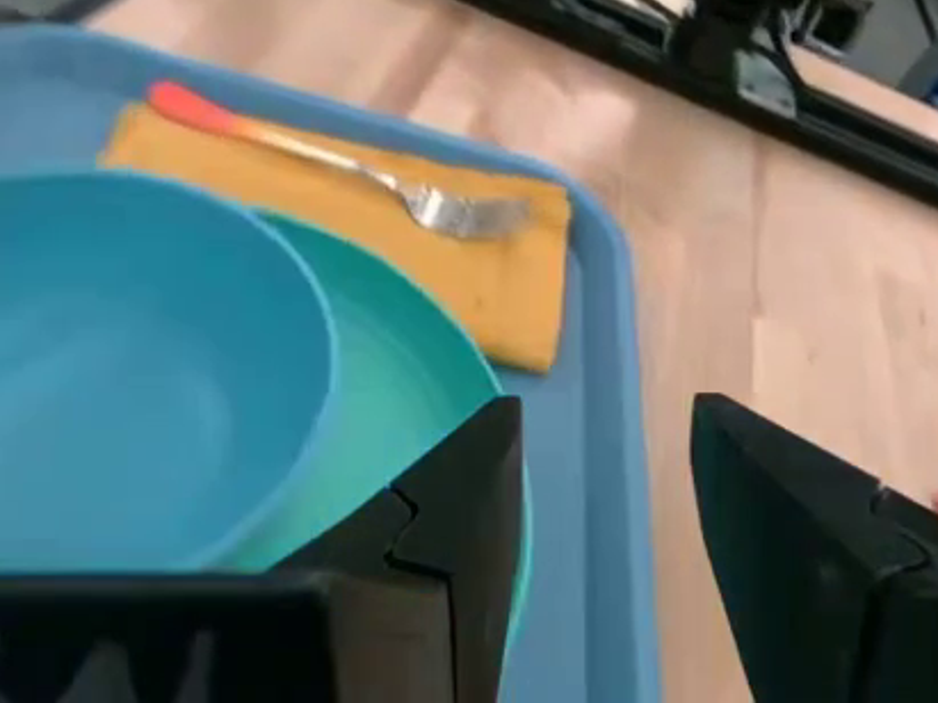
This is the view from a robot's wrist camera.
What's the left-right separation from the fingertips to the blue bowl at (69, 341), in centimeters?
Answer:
16.5 centimeters to the left.
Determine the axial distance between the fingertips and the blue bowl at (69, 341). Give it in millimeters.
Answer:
About 126 millimeters.
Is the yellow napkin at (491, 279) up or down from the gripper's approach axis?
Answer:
Down.
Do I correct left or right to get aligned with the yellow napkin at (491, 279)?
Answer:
Left.
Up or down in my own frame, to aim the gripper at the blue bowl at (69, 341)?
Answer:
Down.
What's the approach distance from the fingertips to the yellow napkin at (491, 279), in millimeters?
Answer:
About 255 millimeters.
